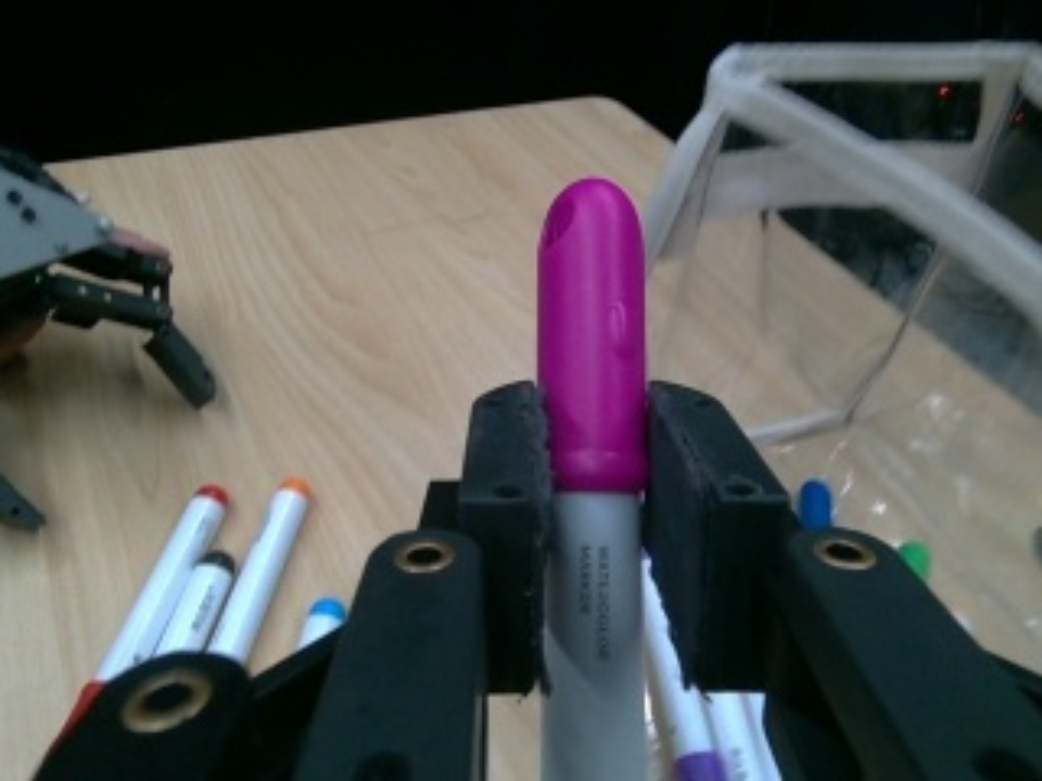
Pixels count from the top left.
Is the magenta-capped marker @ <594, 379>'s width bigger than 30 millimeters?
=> No.
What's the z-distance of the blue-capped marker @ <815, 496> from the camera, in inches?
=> 13.4 inches.
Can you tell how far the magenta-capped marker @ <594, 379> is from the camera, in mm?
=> 107 millimeters.
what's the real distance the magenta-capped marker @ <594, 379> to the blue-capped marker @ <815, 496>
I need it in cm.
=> 27.2 centimeters.
